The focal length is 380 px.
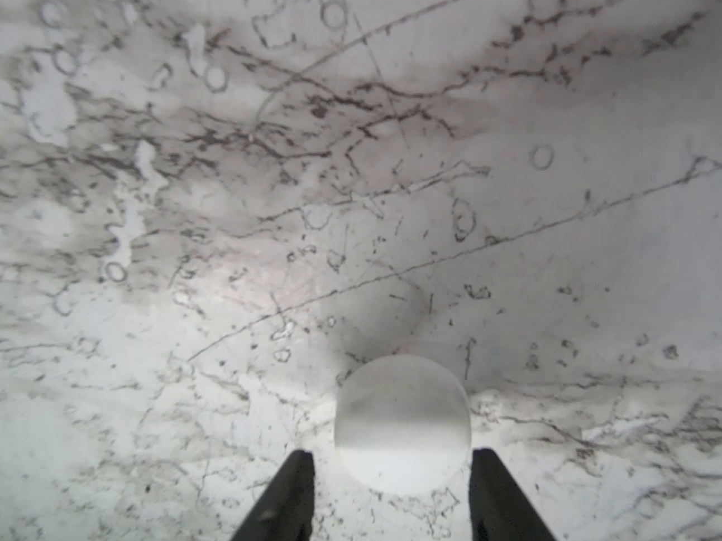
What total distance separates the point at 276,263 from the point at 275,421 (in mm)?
50

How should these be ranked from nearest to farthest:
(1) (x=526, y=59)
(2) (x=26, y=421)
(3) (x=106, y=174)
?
(1) (x=526, y=59)
(3) (x=106, y=174)
(2) (x=26, y=421)

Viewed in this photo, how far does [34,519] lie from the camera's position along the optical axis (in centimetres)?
15.0

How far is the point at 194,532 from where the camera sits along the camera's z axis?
0.14 metres

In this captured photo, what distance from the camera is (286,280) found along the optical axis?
10.2 centimetres

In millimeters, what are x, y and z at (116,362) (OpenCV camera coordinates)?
(-71, 25, 118)

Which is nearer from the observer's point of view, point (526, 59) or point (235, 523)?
point (526, 59)

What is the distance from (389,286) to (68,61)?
0.09m

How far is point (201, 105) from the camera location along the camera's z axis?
0.09 m

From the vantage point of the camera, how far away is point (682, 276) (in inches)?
3.49

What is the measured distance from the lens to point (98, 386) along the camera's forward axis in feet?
0.40

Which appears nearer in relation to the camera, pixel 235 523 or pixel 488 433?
pixel 488 433

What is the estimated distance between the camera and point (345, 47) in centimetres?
7.9

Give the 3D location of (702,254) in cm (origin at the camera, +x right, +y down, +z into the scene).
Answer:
(8.6, -0.4, 8.6)

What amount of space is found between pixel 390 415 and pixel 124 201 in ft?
0.27

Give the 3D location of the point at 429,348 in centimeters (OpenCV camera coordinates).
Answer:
(2.0, 2.0, 10.5)

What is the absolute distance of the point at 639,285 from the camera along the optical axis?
91mm

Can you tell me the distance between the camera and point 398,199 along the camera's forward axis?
0.295 ft

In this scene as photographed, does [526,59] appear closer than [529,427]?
Yes

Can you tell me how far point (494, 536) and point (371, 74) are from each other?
9.3 cm

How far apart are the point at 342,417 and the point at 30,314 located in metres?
0.09

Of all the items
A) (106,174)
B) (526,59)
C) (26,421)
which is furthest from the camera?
(26,421)

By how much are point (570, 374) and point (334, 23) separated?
10.3cm
